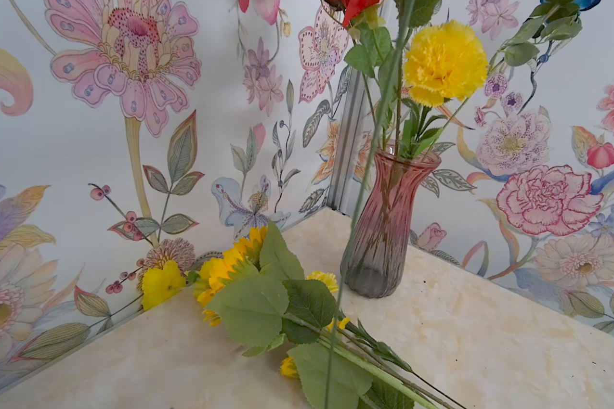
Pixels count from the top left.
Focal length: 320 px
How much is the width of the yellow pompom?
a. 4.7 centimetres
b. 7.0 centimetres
b
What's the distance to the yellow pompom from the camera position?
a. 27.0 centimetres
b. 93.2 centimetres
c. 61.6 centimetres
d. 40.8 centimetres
a
